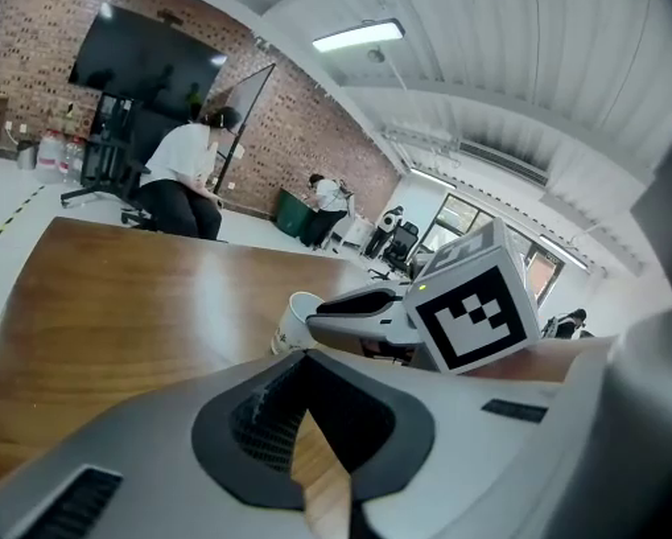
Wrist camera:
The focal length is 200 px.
Input: Is the camera closer to the surface at (378,78) than to the surface at (362,145)?
Output: Yes
Input: Tell me how far into the scene the surface at (266,101) sits, measured from the camera. Give it in m. Number only.
Output: 2.05
Input: I need to know which of the surface at (168,379) and the surface at (475,209) is farther from the camera.
Output: surface at (475,209)
Input: At what distance from the camera does the surface at (425,221) appear in m? Number only.
Output: 5.12
